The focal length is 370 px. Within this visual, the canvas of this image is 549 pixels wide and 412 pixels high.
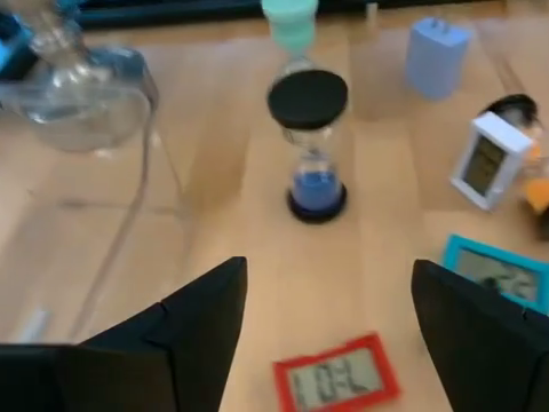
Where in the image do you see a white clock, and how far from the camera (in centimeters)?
[487, 161], 23.6 centimeters

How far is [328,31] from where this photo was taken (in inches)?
17.03

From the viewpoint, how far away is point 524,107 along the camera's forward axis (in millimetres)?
260

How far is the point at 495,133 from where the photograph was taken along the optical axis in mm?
221

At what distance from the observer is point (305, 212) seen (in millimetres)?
271

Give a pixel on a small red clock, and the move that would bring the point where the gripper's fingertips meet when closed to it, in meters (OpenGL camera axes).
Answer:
(339, 381), offset (0.019, -0.074, -0.088)

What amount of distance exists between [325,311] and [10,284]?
9.14 inches

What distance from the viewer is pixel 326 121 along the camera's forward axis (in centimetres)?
19.9

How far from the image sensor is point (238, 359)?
22.3 cm

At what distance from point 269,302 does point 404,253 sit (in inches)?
3.82

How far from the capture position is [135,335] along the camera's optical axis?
0.062 metres

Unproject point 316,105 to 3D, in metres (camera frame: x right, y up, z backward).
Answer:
(0.023, 0.055, -0.202)

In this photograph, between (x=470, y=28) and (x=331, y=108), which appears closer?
(x=331, y=108)

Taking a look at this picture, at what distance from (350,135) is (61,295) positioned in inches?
10.15

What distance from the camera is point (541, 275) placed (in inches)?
8.27

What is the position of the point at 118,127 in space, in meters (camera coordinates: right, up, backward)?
(-0.149, 0.075, -0.362)

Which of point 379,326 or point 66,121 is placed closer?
point 379,326

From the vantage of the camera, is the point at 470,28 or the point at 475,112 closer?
the point at 475,112

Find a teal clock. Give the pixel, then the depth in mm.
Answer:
(502, 272), 217 mm

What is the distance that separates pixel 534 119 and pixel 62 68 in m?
0.398
